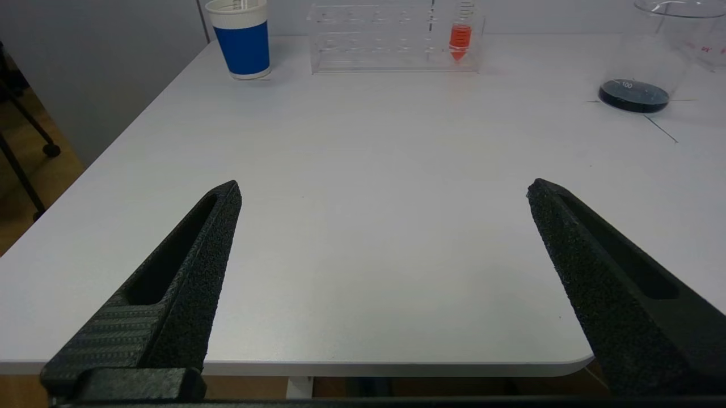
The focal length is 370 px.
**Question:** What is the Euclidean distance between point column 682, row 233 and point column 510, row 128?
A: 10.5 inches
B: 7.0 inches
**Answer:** B

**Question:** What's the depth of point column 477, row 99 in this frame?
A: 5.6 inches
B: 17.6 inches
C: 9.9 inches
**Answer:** B

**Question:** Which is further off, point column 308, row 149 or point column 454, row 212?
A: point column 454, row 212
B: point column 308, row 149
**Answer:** B

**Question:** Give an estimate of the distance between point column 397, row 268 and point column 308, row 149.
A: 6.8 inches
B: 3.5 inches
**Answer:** A

